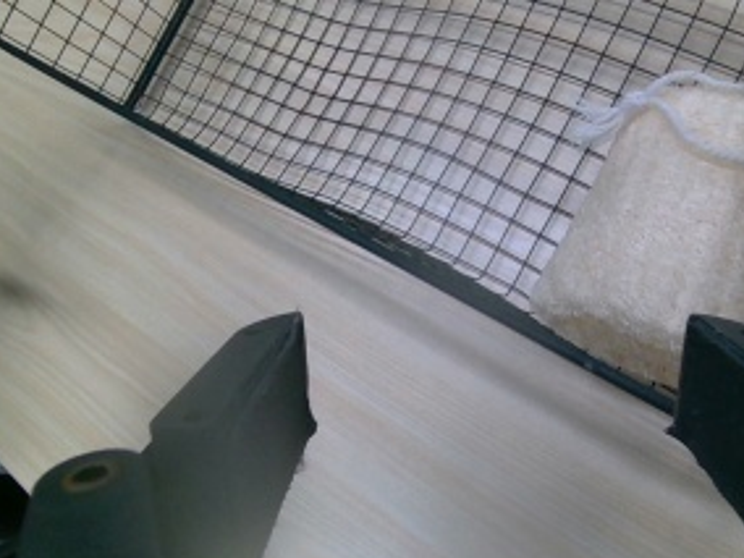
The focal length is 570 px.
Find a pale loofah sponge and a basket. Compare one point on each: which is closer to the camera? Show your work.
Pale loofah sponge: at (671, 250), depth ≈ 14.6 cm
Basket: at (383, 108), depth ≈ 26.7 cm
Compare the depths: 14.6 < 26.7
Answer: pale loofah sponge
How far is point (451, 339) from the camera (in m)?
0.234
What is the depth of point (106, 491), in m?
0.061
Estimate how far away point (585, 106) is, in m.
0.232
